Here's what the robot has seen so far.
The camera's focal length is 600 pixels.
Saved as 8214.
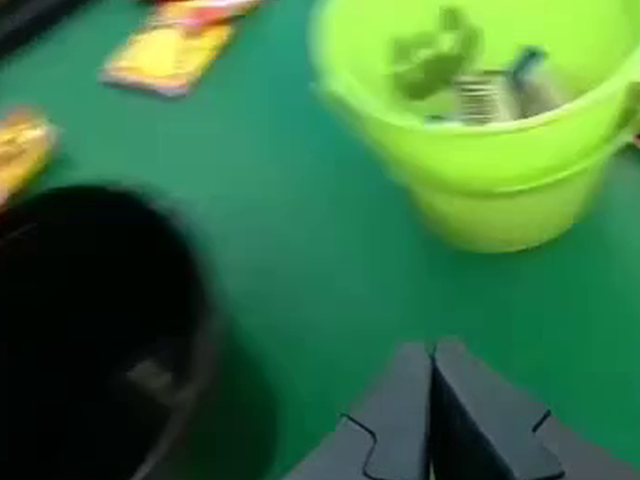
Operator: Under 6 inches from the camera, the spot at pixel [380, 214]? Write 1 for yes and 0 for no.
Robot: 0
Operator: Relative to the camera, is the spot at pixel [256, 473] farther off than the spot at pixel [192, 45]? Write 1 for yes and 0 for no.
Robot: 0
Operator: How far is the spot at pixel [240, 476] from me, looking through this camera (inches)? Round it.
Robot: 10 inches
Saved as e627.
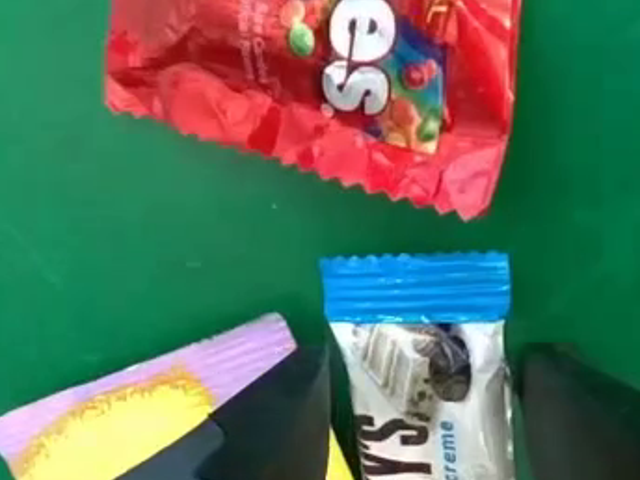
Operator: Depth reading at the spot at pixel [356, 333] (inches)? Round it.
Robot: 4 inches
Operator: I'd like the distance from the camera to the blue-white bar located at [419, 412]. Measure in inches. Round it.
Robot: 4 inches
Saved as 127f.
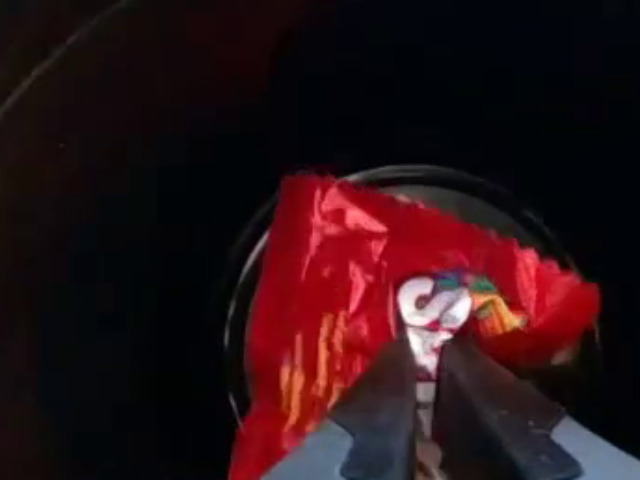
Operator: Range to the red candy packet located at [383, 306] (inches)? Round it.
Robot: 4 inches
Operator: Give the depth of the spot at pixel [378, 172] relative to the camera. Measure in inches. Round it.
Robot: 6 inches
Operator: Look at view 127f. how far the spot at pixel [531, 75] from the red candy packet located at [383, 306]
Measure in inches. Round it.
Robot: 2 inches
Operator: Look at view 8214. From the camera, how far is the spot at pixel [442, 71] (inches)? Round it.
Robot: 14 inches
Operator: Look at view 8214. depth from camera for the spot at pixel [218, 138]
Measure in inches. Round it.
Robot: 17 inches
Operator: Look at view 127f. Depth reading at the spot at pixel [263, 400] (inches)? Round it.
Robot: 5 inches
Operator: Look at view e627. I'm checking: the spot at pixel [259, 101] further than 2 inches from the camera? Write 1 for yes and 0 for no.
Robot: 1
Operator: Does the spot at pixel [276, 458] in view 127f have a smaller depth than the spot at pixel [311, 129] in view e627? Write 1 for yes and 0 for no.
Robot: 0
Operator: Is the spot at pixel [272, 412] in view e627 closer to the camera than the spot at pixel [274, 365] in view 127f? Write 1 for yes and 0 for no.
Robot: 1
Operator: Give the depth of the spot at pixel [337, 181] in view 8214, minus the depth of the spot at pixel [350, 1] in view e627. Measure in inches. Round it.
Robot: 11 inches
